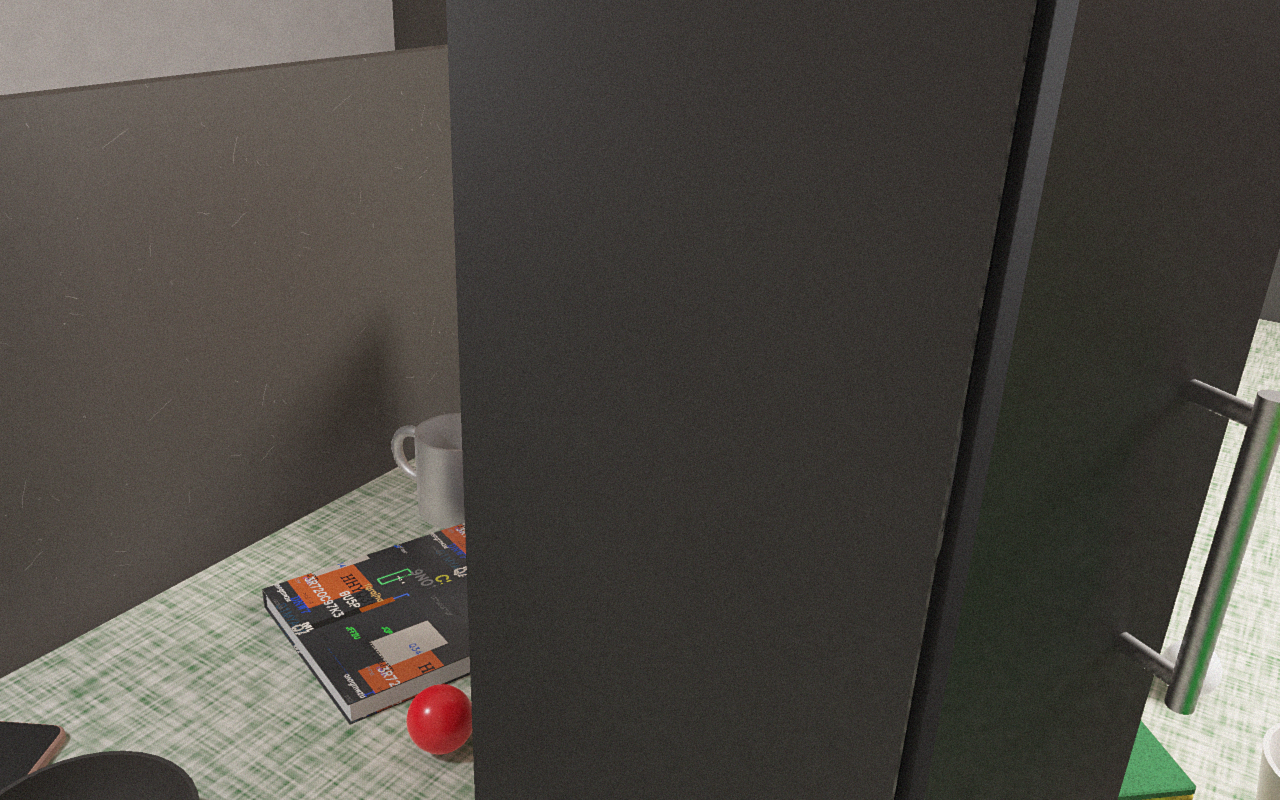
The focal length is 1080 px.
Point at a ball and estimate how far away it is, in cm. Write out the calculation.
Pixel: (440, 719)
Opposite edges: (439, 685), (439, 753)
Apparent span = 753 − 685 = 68 px
True span ≈ 4.1 cm
Depth = focal length × true span ÷ apparent span = 1080 × 4.1 ÷ 68 = 65.1 cm
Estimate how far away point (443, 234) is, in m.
1.115
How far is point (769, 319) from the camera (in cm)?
36.9
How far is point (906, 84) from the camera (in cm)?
32.2
